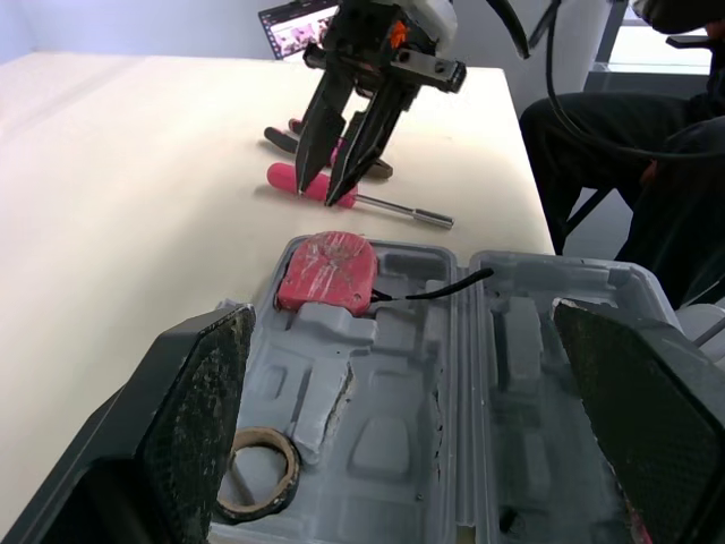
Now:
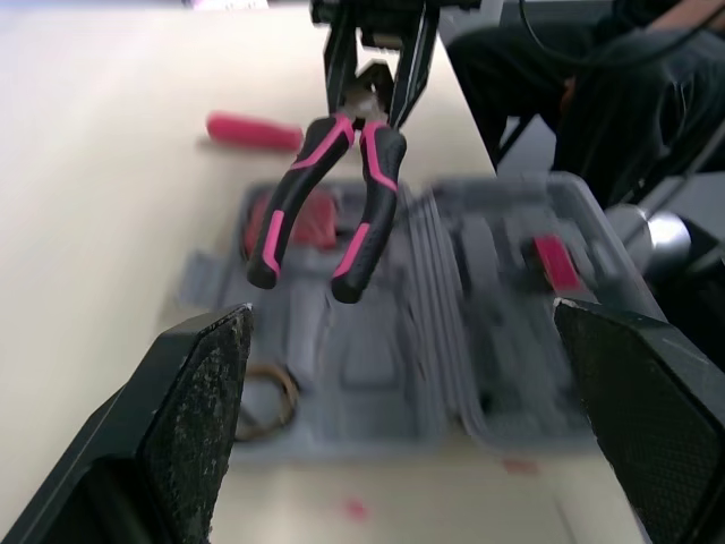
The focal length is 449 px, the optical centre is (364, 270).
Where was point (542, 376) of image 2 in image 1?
[578, 499]
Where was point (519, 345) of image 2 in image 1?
[555, 455]
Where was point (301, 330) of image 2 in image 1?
[318, 399]
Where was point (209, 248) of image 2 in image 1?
[245, 297]
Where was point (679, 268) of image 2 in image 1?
out of view
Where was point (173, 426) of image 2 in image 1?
on the gripper
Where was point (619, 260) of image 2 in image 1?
hidden
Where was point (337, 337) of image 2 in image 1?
[353, 412]
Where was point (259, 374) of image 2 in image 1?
[263, 445]
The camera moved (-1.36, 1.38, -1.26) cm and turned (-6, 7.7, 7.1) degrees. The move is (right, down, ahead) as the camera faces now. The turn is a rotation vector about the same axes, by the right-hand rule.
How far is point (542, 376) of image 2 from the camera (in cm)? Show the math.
Same point in image 1: (578, 499)
Lens distortion: small
With the camera's turn undone = (578, 499) rotated by (6, -7.7, -7.1) degrees = (522, 411)
Parallax in y = 411 − 376 = 35 px
Pixels from centre = 411 − 270 = 141 px
Depth = (focal length × move down − pixels from centre × move ahead) ÷ parallax = (449 × 1.38 − 141 × (-1.26)) ÷ 35 = (619.62 − (-177.66)) ÷ 35 = 797.28 ÷ 35 = 22.8 cm
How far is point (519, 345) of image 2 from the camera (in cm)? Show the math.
Same point in image 1: (555, 455)
Lens distortion: small
With the camera's turn undone = (555, 455) rotated by (6, -7.7, -7.1) degrees = (499, 376)
Parallax in y = 376 − 345 = 31 px
Pixels from centre = 376 − 270 = 106 px
Depth = (focal length × move down − pixels from centre × move ahead) ÷ parallax = (449 × 1.38 − 106 × (-1.26)) ÷ 31 = (619.62 − (-133.56)) ÷ 31 = 753.18 ÷ 31 = 24.3 cm
